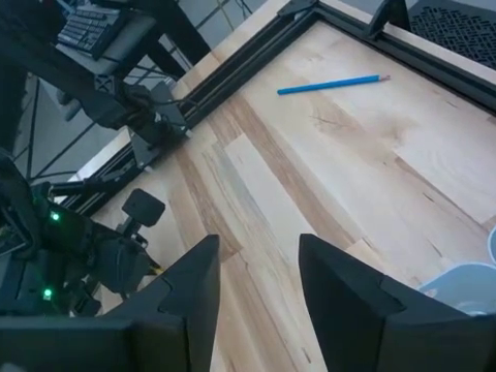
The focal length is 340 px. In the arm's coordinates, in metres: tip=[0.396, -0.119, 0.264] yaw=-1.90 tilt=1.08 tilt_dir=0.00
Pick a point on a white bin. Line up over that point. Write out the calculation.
White bin: at (475, 287)
Where the gripper would land: (396, 362)
Error right in the image ≈ 0.077 m
Error up in the image ≈ 0.041 m
Image right, in the arm's axes = (cos(yaw), sin(yaw)) = (cos(-1.90), sin(-1.90)) = (-0.323, -0.946)
Image up, in the arm's axes = (-sin(yaw), cos(yaw)) = (0.946, -0.323)
Move = error right * image right + error up * image up = 0.077 * (-0.323, -0.946) + 0.041 * (0.946, -0.323) = (0.014, -0.086) m
Goal = tip + move = (0.396, -0.119) + (0.014, -0.086) = (0.410, -0.205) m
Length of the move = sqrt(0.014^2 + (-0.086)^2) = 0.087 m
Lined up already (within 0.02 m)? 0.087 >= 0.02, so no
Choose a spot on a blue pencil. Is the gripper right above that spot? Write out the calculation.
Blue pencil: at (376, 78)
Where the gripper would land: (396, 362)
Error right in the image ≈ 0.071 m (measured in the arm's xy plane; from this camera angle, the point appears left of the landing spot)
Error up in the image ≈ 0.343 m
Image right, in the arm's axes = (cos(yaw), sin(yaw)) = (cos(-1.90), sin(-1.90)) = (-0.323, -0.946)
Image up, in the arm's axes = (-sin(yaw), cos(yaw)) = (0.946, -0.323)
Move = error right * image right + error up * image up = 0.071 * (-0.323, -0.946) + 0.343 * (0.946, -0.323) = (0.302, -0.178) m
Goal = tip + move = (0.396, -0.119) + (0.302, -0.178) = (0.698, -0.297) m
Length of the move = sqrt(0.302^2 + (-0.178)^2) = 0.351 m
Lined up (within 0.02 m)? 0.351 >= 0.02, so no
